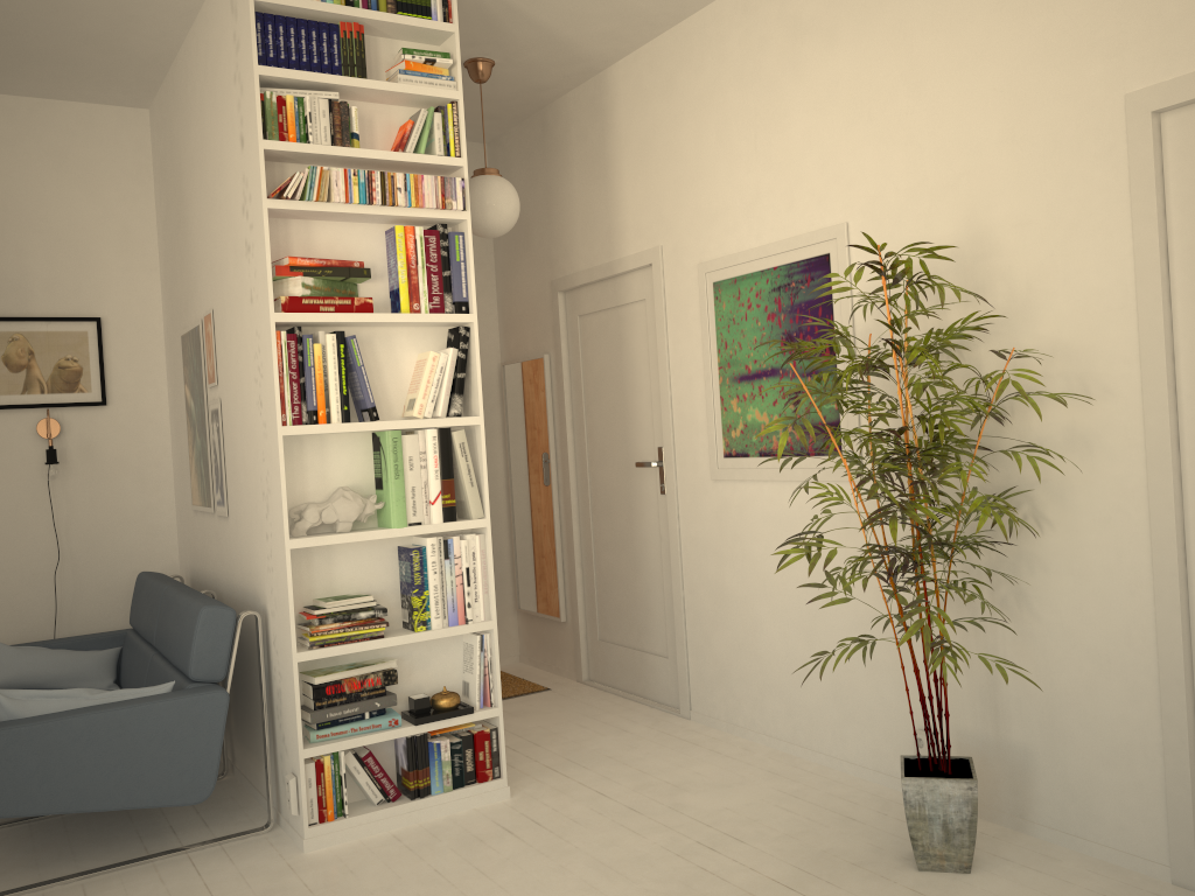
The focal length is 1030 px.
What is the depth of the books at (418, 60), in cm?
361.2
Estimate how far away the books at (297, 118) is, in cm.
339.1
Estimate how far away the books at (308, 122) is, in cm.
339.8
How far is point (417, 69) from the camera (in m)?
3.61
